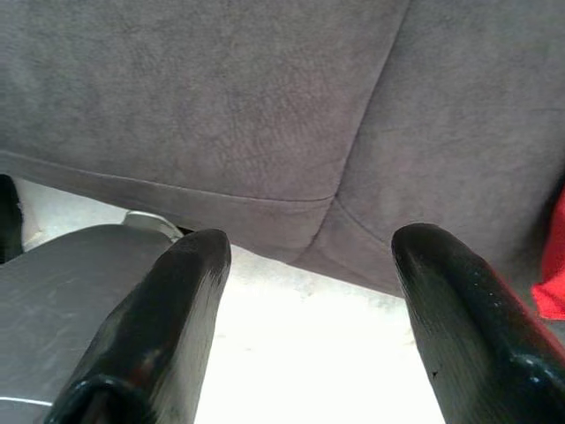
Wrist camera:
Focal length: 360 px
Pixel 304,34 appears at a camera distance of 202 mm.
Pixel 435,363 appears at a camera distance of 77 mm.
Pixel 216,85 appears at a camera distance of 201 mm.
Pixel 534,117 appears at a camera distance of 225 mm.
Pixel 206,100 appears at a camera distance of 204 mm.
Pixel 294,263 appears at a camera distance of 299 mm.
